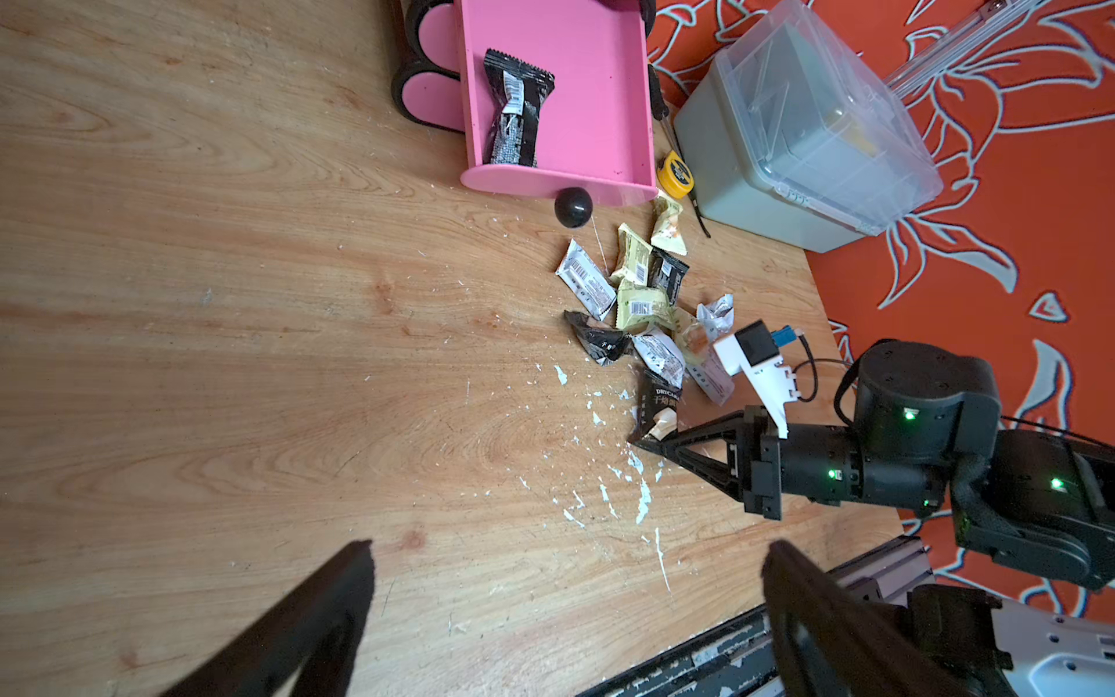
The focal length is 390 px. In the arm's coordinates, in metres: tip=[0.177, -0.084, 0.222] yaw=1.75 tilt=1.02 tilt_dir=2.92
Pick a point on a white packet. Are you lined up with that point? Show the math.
White packet: at (578, 272)
Spot straight below the gripper: (393, 540)
Error right in the picture ≈ 0.141 m
Error up in the picture ≈ 0.236 m
Picture right, in the arm's axes = (cos(yaw), sin(yaw)) = (cos(1.75), sin(1.75)) = (-0.178, 0.984)
Picture up, in the arm's axes = (-sin(yaw), cos(yaw)) = (-0.984, -0.178)
Move = error right × picture right + error up × picture up = 0.141 × (-0.178, 0.984) + 0.236 × (-0.984, -0.178) = (-0.257, 0.097) m
New position = tip + move = (0.177, -0.084) + (-0.257, 0.097) = (-0.080, 0.013) m
Distance to move = √((-0.257)² + 0.097²) = 0.275 m
Lined up (within 0.02 m)? 0.275 ≥ 0.02, so no
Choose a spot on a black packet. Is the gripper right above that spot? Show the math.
Black packet: at (520, 83)
Spot straight below the gripper: (393, 540)
Error right in the picture ≈ 0.018 m
Error up in the picture ≈ 0.288 m
Picture right, in the arm's axes = (cos(yaw), sin(yaw)) = (cos(1.75), sin(1.75)) = (-0.178, 0.984)
Picture up, in the arm's axes = (-sin(yaw), cos(yaw)) = (-0.984, -0.178)
Move = error right × picture right + error up × picture up = 0.018 × (-0.178, 0.984) + 0.288 × (-0.984, -0.178) = (-0.287, -0.034) m
New position = tip + move = (0.177, -0.084) + (-0.287, -0.034) = (-0.110, -0.118) m
Distance to move = √((-0.287)² + (-0.034)²) = 0.289 m
Lined up (within 0.02 m)? 0.289 ≥ 0.02, so no
